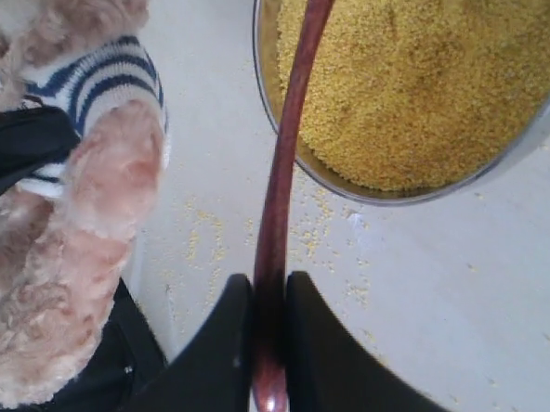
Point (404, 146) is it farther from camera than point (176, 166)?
No
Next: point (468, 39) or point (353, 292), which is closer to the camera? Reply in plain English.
It's point (468, 39).
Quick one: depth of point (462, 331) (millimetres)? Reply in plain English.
Around 223mm.
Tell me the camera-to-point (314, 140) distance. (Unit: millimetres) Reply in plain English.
Somewhere near 206mm.
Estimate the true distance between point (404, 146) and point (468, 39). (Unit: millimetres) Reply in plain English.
43mm
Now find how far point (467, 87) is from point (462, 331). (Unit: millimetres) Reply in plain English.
It comes to 121mm.
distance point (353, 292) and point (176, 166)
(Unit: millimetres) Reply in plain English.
I'd say 234mm.
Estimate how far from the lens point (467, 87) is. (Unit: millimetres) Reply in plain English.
Close to 159mm.
